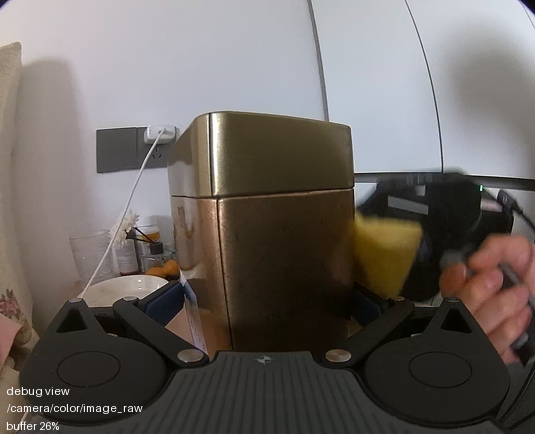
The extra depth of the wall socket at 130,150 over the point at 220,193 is 0.33 meters.
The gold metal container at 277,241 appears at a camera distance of 0.09 meters.
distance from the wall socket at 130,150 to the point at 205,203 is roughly 0.43 meters
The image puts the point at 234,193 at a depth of 0.08 meters.
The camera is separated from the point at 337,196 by 0.10 meters.
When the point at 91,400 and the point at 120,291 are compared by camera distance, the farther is the point at 120,291.
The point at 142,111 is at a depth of 0.42 meters.
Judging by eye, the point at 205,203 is 0.08 meters from the camera.
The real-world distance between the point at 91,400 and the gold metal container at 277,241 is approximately 0.08 meters.
